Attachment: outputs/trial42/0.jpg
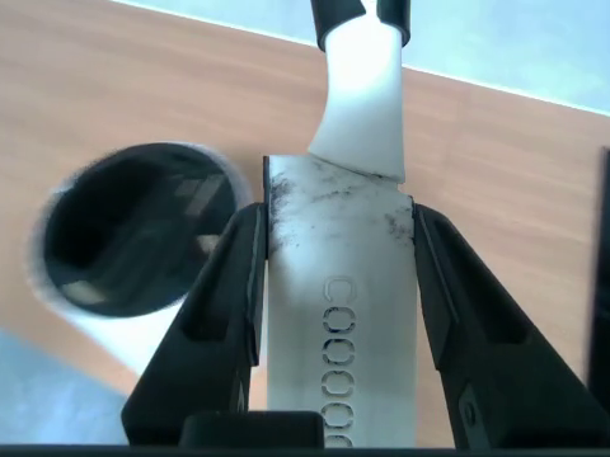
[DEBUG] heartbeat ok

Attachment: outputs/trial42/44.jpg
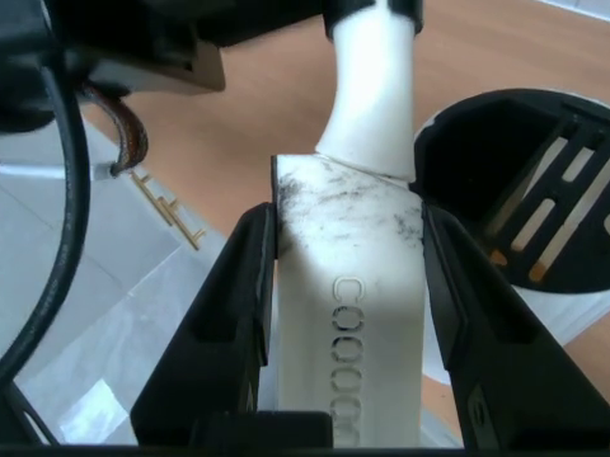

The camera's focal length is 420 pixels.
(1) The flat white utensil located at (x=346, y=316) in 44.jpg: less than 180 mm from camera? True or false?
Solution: True
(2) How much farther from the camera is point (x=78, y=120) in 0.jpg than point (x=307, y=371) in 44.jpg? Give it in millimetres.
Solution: 567
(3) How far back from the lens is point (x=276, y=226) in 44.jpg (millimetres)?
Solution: 123
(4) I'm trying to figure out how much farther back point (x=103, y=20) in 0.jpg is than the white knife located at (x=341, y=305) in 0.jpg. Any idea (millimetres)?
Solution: 754
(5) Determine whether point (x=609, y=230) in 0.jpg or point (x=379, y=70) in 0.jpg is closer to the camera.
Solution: point (x=379, y=70) in 0.jpg
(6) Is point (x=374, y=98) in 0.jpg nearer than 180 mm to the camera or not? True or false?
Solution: True
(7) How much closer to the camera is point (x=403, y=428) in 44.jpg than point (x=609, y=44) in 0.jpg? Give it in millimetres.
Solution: 449
